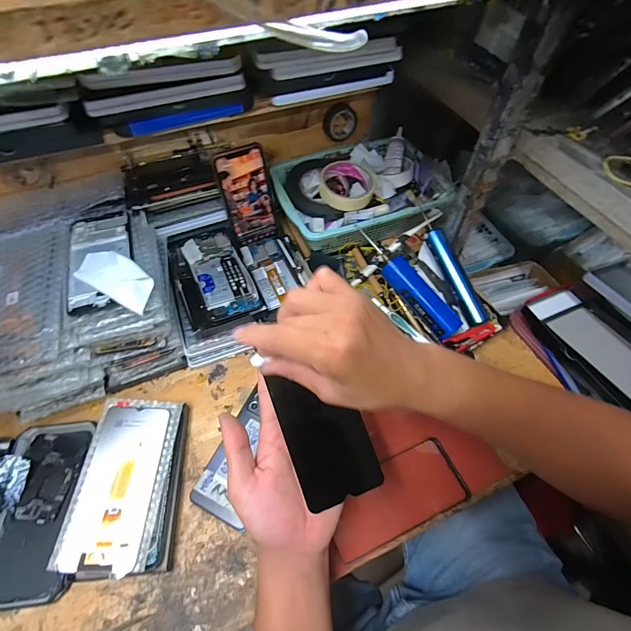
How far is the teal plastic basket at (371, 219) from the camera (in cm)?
61.6
